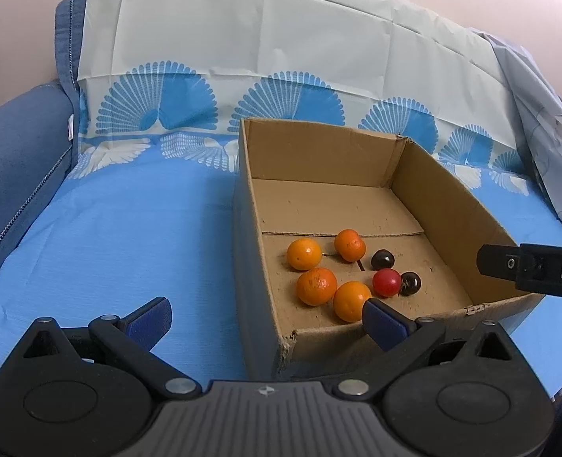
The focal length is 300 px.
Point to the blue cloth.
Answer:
(119, 242)

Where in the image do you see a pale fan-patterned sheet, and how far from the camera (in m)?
(277, 64), 0.570 m

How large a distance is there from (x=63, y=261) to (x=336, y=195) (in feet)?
1.362

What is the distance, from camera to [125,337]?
77mm

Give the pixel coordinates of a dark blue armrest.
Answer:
[4, 143]

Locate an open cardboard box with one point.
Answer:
(455, 199)

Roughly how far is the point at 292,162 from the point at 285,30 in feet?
1.116

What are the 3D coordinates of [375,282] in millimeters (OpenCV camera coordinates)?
(103, 58, 303)

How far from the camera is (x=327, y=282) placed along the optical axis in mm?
278

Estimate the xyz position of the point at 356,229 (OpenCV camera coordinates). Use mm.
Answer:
(104, 1, 399)

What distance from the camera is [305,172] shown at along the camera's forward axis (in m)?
0.469

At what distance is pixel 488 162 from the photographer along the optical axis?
32.58 inches

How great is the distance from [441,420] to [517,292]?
299 mm

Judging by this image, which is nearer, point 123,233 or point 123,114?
point 123,233

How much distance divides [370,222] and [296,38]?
0.440 meters

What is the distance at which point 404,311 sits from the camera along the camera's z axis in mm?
294

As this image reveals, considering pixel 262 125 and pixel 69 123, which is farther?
pixel 69 123

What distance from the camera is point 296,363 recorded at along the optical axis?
0.477 feet

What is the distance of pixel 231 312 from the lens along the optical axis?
30.0cm

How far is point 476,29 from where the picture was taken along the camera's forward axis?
68.4cm
